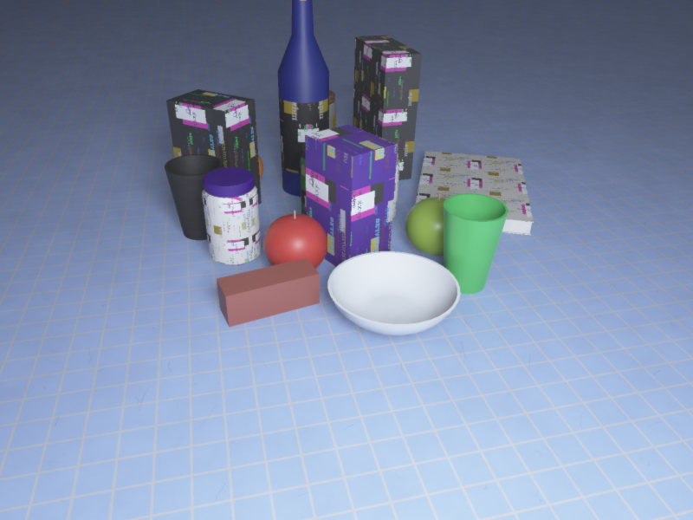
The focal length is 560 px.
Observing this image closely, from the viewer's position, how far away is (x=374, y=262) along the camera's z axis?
679 mm

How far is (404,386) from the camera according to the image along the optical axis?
0.544m

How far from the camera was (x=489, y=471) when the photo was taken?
463 mm

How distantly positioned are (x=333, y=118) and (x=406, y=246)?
12.21 inches

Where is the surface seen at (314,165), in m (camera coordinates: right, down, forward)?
(-0.038, -0.115, 0.685)

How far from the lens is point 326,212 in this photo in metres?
0.700

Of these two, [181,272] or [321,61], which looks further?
[321,61]

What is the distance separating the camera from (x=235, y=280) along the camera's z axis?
62.0 cm

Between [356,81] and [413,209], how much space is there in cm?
37.1

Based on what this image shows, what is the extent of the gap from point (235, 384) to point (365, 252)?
0.805 ft

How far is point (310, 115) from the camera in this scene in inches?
32.77

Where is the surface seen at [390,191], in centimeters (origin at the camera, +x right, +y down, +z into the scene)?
(5.3, -8.3, 68.7)

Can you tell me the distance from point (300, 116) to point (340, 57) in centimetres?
102.5

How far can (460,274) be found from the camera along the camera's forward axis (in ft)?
2.174

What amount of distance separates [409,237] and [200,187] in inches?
10.93

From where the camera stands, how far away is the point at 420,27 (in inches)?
89.21

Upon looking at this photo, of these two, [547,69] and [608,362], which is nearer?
[608,362]

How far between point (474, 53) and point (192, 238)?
141.6cm

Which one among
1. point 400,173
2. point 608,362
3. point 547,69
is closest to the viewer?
point 608,362

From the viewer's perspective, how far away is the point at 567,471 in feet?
1.523

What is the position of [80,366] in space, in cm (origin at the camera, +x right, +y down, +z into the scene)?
(-26.3, 10.5, 55.8)

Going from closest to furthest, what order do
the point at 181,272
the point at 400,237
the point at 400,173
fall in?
the point at 181,272
the point at 400,237
the point at 400,173

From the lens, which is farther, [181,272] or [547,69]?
[547,69]
